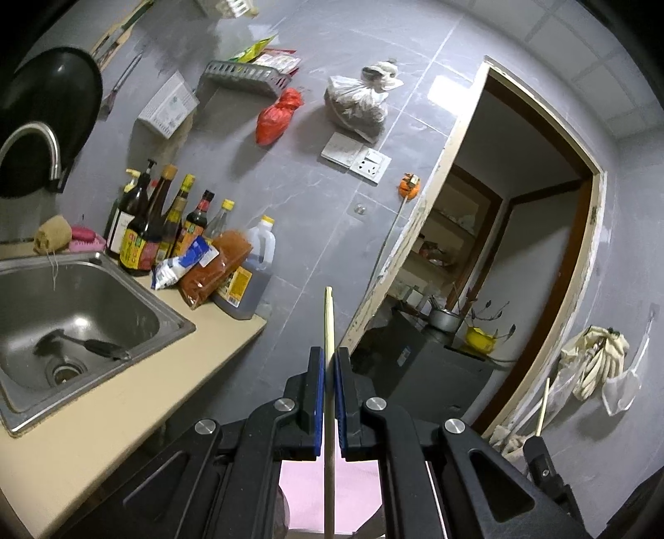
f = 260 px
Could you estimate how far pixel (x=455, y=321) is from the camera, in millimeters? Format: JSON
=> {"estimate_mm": 1320}
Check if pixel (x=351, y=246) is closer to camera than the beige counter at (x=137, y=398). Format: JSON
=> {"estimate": false}
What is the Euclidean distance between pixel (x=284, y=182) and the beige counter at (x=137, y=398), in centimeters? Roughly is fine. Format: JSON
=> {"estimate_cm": 59}
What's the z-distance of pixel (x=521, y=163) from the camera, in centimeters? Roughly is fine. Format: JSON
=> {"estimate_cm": 123}
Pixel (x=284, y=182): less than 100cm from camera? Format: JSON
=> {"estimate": true}
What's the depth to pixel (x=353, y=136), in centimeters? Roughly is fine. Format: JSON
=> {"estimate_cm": 59}
